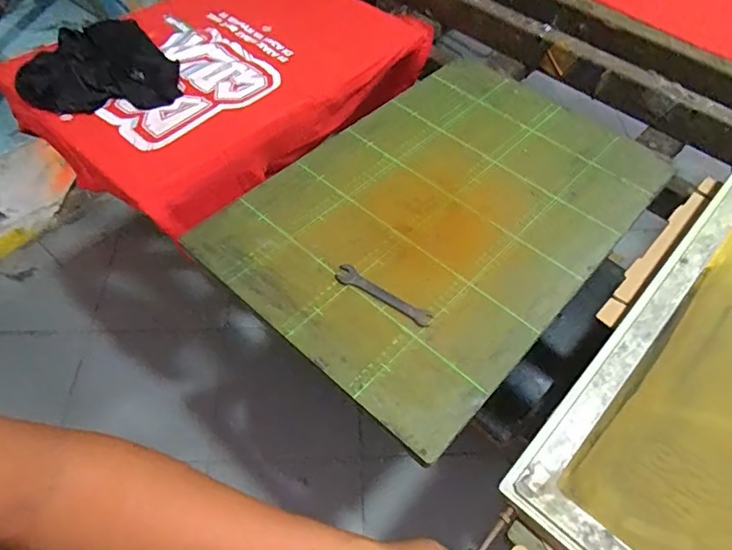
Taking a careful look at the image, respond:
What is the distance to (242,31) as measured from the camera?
91.7 centimetres

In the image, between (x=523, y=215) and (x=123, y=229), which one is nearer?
(x=523, y=215)

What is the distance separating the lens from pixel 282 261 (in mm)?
639

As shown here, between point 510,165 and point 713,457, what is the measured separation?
435 millimetres

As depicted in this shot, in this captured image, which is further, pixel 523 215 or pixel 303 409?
pixel 303 409

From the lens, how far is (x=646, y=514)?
0.484 metres

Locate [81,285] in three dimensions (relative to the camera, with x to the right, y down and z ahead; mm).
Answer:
(-912, 32, 1710)

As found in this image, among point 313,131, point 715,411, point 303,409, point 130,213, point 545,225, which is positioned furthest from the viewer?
point 130,213

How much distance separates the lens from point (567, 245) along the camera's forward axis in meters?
0.674

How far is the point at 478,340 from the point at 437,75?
0.485 metres

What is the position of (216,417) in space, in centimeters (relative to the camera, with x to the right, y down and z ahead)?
(-47.6, 45.3, 169.8)

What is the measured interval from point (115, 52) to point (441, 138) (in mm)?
548

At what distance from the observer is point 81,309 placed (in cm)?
170.9

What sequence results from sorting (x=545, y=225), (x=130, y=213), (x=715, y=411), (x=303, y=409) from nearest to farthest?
(x=715, y=411) → (x=545, y=225) → (x=303, y=409) → (x=130, y=213)

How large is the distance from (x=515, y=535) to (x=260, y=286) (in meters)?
0.366

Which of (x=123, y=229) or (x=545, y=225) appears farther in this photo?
(x=123, y=229)

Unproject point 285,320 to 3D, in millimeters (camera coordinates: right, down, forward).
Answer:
(-90, 51, 594)

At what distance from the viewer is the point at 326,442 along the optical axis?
1633mm

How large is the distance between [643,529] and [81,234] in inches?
72.75

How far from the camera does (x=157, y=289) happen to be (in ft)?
5.676

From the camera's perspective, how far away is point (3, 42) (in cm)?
154.0

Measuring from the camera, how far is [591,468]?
1.652 ft

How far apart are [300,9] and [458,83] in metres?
0.460
